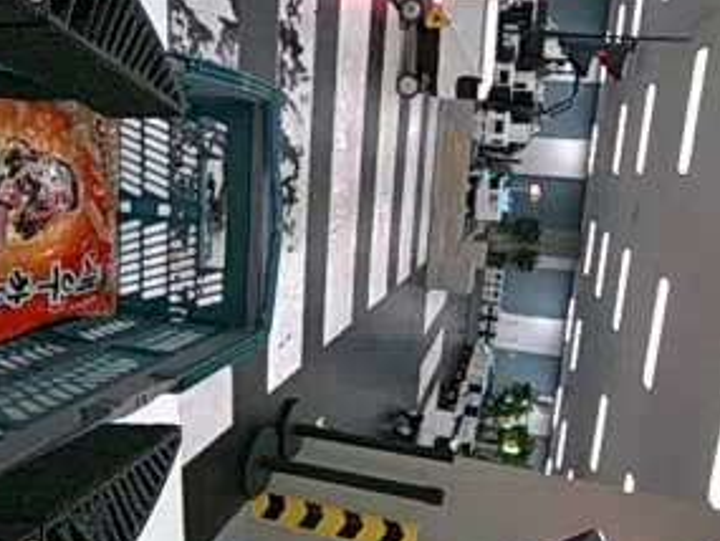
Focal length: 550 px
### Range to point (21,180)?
34.7 centimeters

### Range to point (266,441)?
258.7 centimeters

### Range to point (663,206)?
622.8 centimeters

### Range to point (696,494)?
413.1 centimeters

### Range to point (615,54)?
554.8 centimeters

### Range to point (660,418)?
531.2 centimeters

